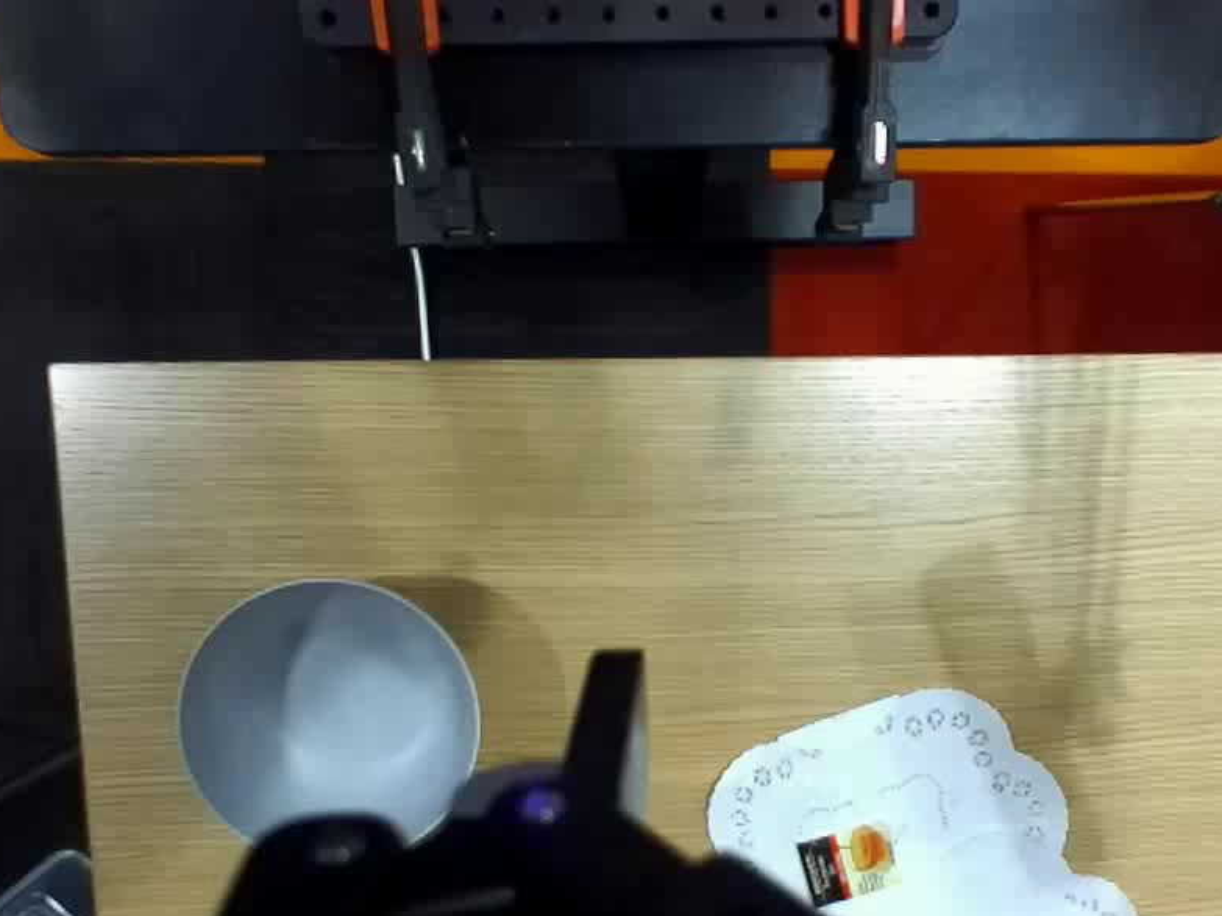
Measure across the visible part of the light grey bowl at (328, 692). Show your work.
Physical span ≈ 16.3 cm
Edges: (178, 706), (478, 712)
Span in pixels = √((478 - 178)² + (712 - 706)²) = 300 px
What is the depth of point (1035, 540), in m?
0.756
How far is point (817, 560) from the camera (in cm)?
74.2
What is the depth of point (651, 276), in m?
1.512
